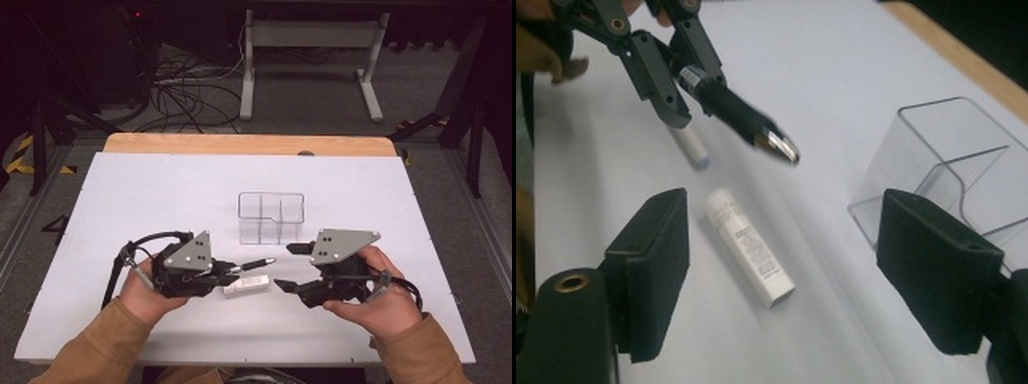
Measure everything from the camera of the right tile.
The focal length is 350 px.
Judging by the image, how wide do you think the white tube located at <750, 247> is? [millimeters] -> 22 millimeters.
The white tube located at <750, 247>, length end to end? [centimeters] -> 8.9 centimeters.
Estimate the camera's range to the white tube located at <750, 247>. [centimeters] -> 23.4 centimeters.
